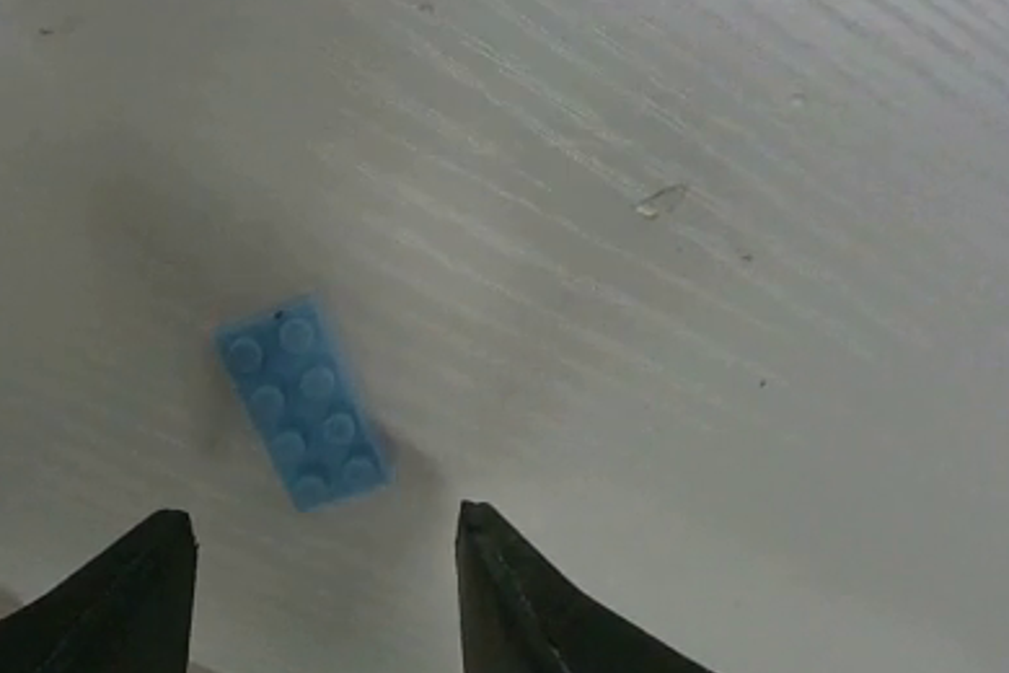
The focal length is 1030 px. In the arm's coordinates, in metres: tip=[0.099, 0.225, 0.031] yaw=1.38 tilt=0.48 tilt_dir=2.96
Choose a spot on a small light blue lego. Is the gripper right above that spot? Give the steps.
Small light blue lego: pixel (283, 361)
Going straight down, the gripper lands at: (325, 494)
Offset right in the image ≈ -0.006 m
Offset up in the image ≈ 0.022 m
Image right, in the arm's axes = (cos(yaw), sin(yaw)) = (cos(1.38), sin(1.38)) = (0.190, 0.982)
Image up, in the arm's axes = (-sin(yaw), cos(yaw)) = (-0.982, 0.190)
Move = offset right × image right + offset up × image up = -0.006 × (0.190, 0.982) + 0.022 × (-0.982, 0.190) = (-0.023, -0.002) m
New position = tip + move = (0.099, 0.225) + (-0.023, -0.002) = (0.076, 0.223) m
Distance to move = √((-0.023)² + (-0.002)²) = 0.023 m
Lined up (within 0.02 m)? 0.023 ≥ 0.02, so no
